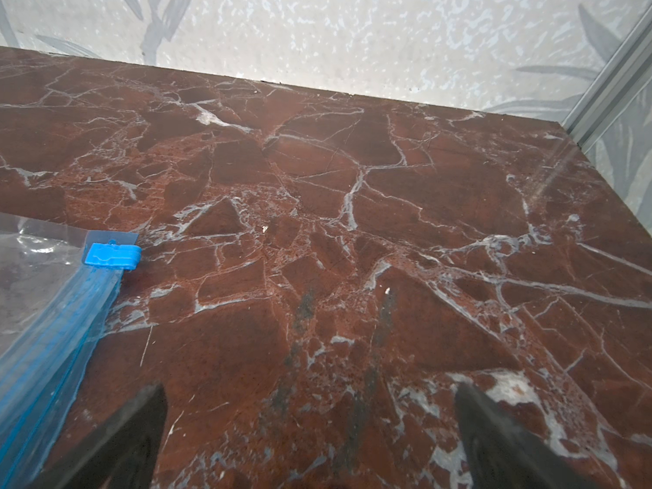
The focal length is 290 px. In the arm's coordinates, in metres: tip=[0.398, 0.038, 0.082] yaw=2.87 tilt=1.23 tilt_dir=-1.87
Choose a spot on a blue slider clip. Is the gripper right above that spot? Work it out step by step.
Blue slider clip: at (112, 256)
Going straight down, the gripper lands at: (296, 445)
Offset right in the image ≈ -0.122 m
Offset up in the image ≈ 0.088 m
Image right, in the arm's axes = (cos(yaw), sin(yaw)) = (cos(2.87), sin(2.87)) = (-0.963, 0.268)
Image up, in the arm's axes = (-sin(yaw), cos(yaw)) = (-0.268, -0.963)
Move = offset right × image right + offset up × image up = -0.122 × (-0.963, 0.268) + 0.088 × (-0.268, -0.963) = (0.094, -0.117) m
Target = tip + move = (0.398, 0.038) + (0.094, -0.117) = (0.492, -0.079) m
Distance to move = √(0.094² + (-0.117)²) = 0.150 m
Lined up (within 0.02 m)? 0.150 ≥ 0.02, so no
